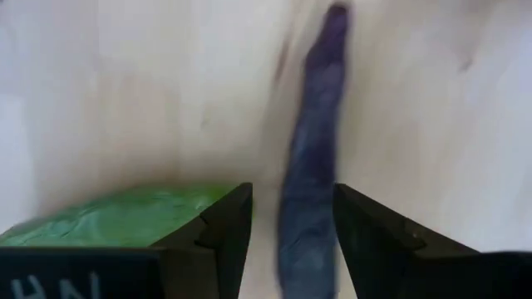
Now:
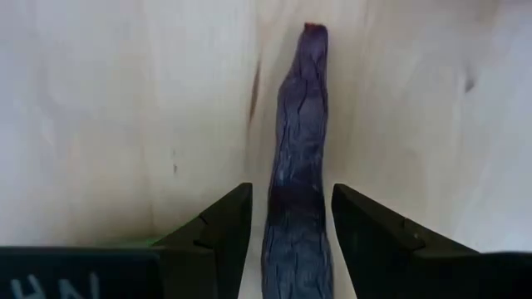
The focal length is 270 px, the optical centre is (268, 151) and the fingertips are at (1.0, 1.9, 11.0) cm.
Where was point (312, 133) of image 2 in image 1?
[328, 106]
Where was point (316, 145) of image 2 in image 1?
[330, 122]
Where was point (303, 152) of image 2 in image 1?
[319, 126]
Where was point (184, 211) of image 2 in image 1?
[207, 164]
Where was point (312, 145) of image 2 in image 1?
[327, 121]
